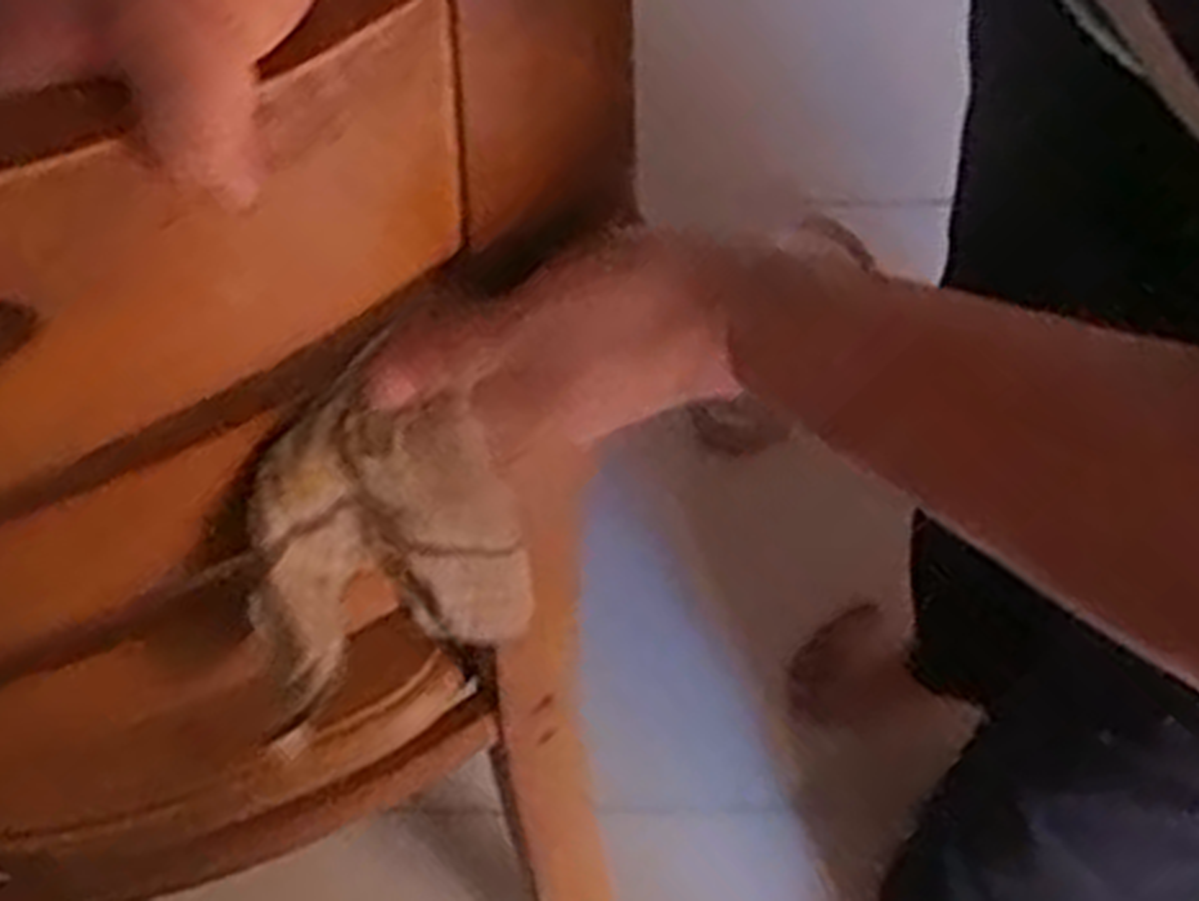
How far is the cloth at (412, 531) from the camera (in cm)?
47.9
